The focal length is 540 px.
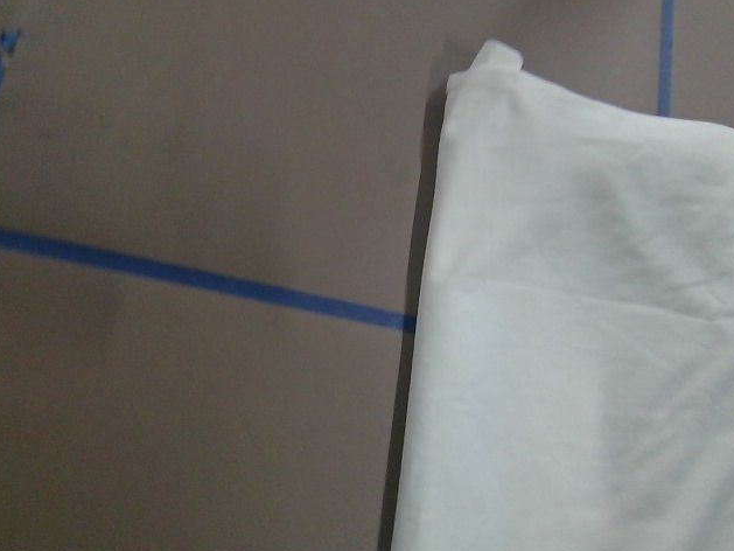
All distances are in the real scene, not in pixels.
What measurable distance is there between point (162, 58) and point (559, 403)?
263 mm

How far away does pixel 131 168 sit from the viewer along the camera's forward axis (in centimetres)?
24.6

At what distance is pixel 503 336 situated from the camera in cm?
28.7

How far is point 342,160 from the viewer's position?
0.274 m

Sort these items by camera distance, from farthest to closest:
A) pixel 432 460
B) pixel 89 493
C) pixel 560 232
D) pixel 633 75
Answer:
pixel 633 75
pixel 560 232
pixel 432 460
pixel 89 493

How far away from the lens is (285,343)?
26.0 cm

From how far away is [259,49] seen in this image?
0.874 feet

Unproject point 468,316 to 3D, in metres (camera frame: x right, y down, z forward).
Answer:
(0.053, 0.022, 0.281)

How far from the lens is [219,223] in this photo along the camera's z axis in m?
0.256

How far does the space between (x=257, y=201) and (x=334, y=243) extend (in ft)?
0.139

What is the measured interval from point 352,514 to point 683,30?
350 millimetres

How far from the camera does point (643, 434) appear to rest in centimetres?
30.3

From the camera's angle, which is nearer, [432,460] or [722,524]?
[432,460]

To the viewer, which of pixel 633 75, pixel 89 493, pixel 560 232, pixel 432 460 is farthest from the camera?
pixel 633 75

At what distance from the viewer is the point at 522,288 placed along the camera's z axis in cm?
29.2

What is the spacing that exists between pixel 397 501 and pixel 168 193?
0.185 m

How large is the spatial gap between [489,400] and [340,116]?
0.165 m

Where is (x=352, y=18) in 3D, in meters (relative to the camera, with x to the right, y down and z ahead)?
(-0.007, -0.133, 0.281)

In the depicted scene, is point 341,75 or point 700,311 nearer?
point 341,75

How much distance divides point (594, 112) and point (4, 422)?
13.14 inches

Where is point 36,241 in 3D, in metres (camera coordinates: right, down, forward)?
(-0.142, -0.015, 0.233)

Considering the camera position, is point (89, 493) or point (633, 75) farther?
point (633, 75)

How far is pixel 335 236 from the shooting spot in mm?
270
